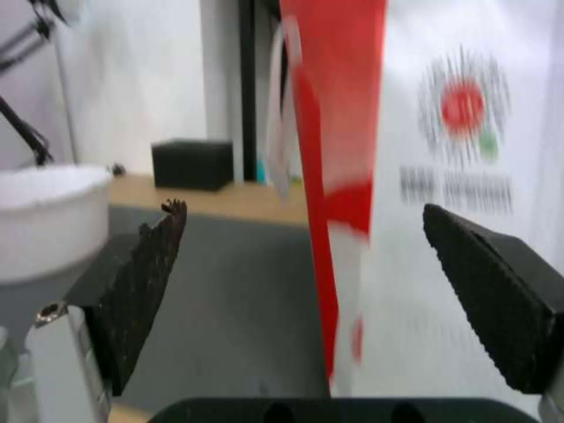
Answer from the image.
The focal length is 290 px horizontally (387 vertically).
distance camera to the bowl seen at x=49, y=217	0.40 m
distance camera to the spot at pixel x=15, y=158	1.04 m
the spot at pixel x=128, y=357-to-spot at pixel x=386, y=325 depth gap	0.12 m
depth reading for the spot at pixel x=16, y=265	0.40 m
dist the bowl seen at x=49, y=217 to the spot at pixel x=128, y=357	0.43 m
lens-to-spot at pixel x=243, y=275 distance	0.44 m
